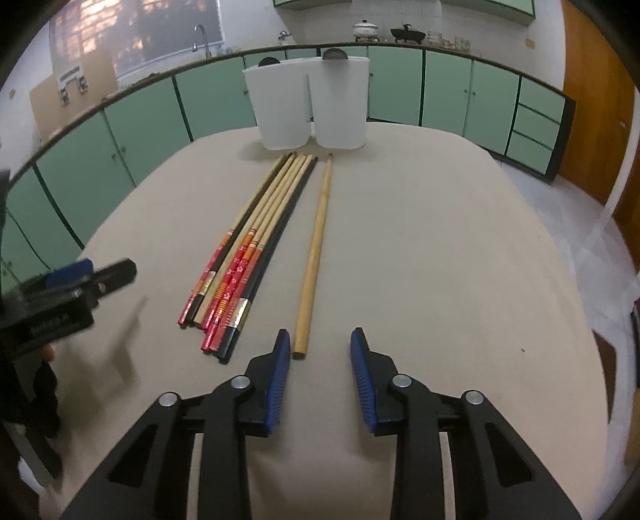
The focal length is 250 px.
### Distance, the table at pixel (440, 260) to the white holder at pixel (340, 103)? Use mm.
approximately 212 millimeters

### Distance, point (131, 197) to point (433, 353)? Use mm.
approximately 432 millimeters

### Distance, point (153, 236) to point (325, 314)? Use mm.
approximately 196 millimeters

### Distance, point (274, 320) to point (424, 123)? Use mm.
approximately 2082 millimeters

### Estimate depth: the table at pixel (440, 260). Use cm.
approximately 15.6 centimeters

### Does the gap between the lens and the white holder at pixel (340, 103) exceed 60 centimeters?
no

